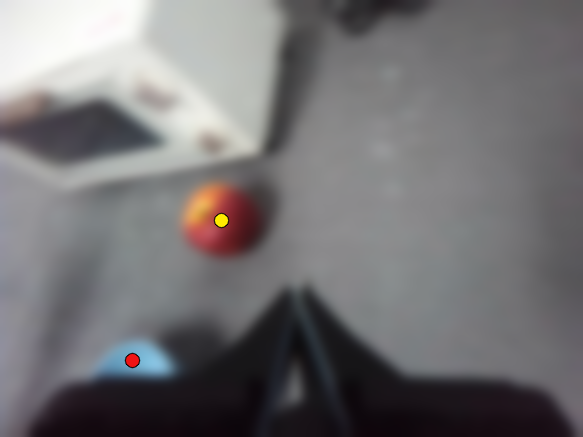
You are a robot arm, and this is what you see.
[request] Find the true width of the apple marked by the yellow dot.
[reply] 80 millimetres, roughly.
